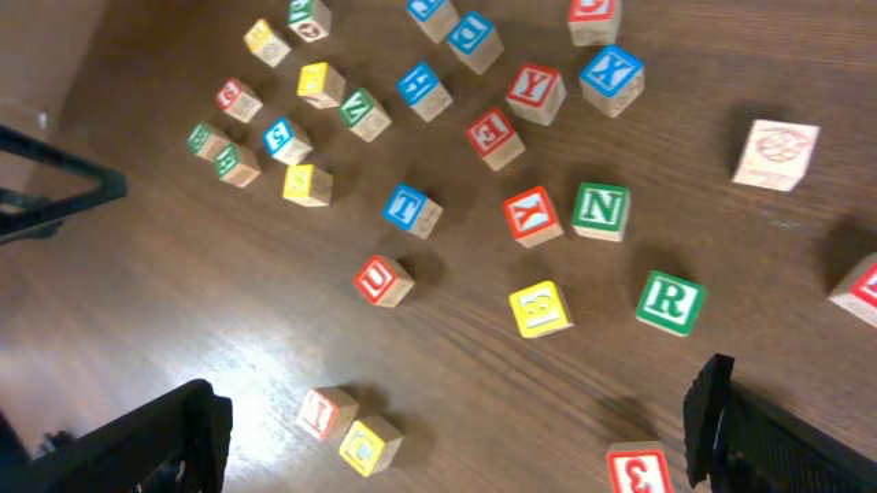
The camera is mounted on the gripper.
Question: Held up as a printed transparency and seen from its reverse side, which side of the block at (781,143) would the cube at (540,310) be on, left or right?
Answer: Right

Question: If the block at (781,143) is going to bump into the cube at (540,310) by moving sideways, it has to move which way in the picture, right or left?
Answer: Left

